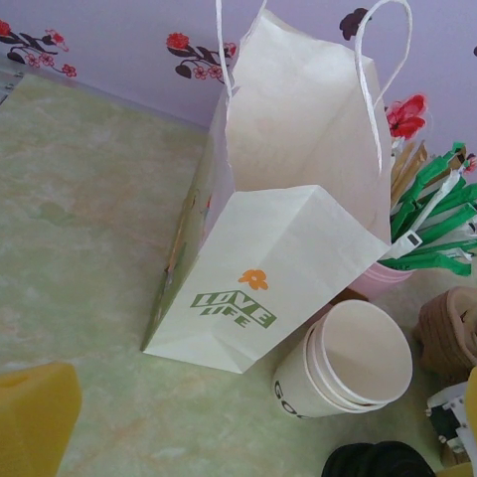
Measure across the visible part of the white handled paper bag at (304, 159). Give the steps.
Physical span ≈ 32.1 cm
Edges: (243, 371), (338, 45)
Span in pixels = √((338 − 243)² + (371 − 45)²) = 340 px
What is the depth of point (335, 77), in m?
0.35
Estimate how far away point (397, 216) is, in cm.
37.8
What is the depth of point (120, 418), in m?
0.35
